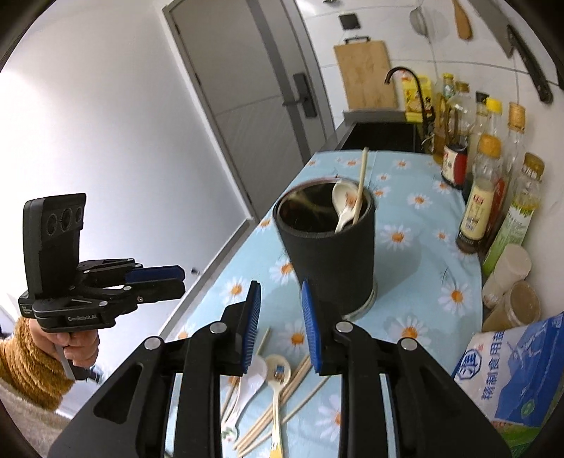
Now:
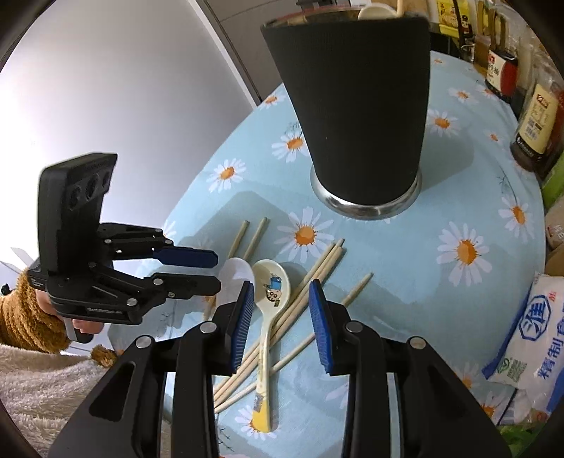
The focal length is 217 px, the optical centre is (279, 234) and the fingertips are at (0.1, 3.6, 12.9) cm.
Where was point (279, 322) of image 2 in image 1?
[284, 392]
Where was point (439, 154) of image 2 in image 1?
[392, 267]
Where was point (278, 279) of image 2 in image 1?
[281, 366]
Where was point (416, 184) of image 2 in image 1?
[373, 294]
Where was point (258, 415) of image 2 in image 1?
[274, 453]
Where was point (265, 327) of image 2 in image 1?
[275, 396]
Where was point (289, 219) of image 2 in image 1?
[286, 328]
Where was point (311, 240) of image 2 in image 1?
[301, 341]
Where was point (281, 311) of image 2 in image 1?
[285, 386]
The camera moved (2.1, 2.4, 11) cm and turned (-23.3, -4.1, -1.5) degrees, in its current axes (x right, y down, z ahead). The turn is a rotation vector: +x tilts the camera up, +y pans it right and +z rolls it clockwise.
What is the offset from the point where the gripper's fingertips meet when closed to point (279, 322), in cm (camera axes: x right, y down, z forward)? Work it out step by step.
In image 1: (284, 392)
Lens distortion: too large to triangulate
Depth: about 16.9 cm
Right of the camera: about -0.1 cm
Down from the camera: about 7.3 cm
From the fingertips = (right, down, depth) - fingertips = (-0.1, 7.3, 16.9) - (0.1, 3.6, 12.9) = (-0.2, 3.7, 4.0) cm
Is that point where the fingertips would close? no
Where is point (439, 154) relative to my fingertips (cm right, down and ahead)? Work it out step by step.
In image 1: (392, 267)
Lens distortion: too large to triangulate
Depth: about 18.5 cm
Right of the camera: about 18.3 cm
Down from the camera: about -9.0 cm
From the fingertips = (right, down, depth) - fingertips = (18.3, -9.0, 18.5) - (0.1, 3.6, 12.9) = (18.2, -12.6, 5.6) cm
Is that point where the fingertips would close? no
